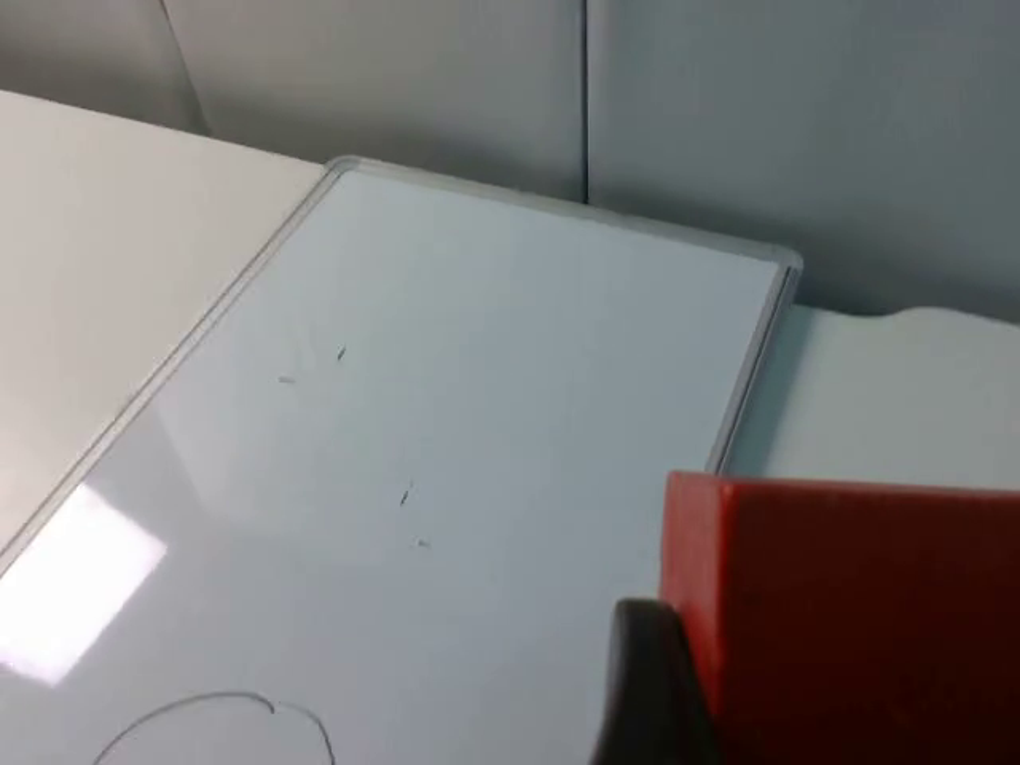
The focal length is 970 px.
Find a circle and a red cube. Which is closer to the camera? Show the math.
Circle: at (215, 725), depth ≈ 51.5 cm
Red cube: at (861, 623), depth ≈ 9.7 cm
Compare the depths: 9.7 < 51.5
Closer: red cube
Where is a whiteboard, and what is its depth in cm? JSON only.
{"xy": [480, 400], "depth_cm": 64.8}
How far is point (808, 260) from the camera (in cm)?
74.5
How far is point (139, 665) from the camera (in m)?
0.540
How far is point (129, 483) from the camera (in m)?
0.623
